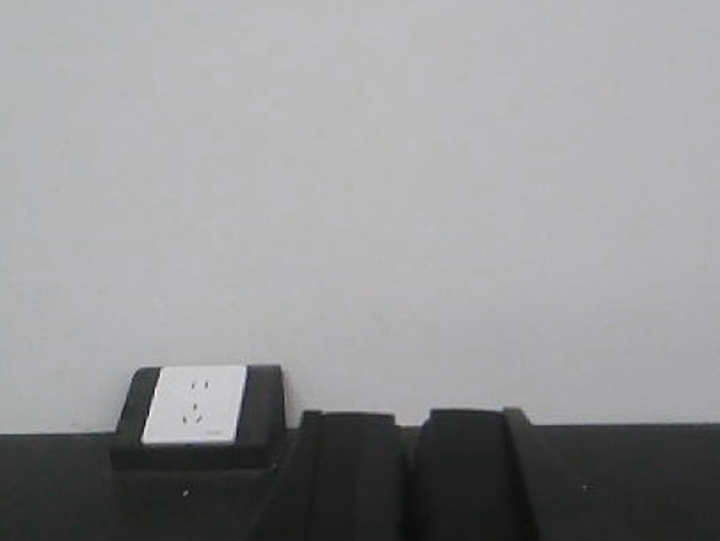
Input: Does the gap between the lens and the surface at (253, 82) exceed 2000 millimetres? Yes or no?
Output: no
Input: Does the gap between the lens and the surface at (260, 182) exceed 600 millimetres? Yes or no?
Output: yes
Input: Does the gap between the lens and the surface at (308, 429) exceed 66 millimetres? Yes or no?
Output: yes
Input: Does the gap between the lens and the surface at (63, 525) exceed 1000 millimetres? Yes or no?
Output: no
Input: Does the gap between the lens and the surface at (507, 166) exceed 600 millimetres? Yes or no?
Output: yes
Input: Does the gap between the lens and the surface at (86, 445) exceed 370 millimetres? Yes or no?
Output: yes
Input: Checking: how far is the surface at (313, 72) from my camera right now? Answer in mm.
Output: The surface at (313, 72) sits about 815 millimetres away.
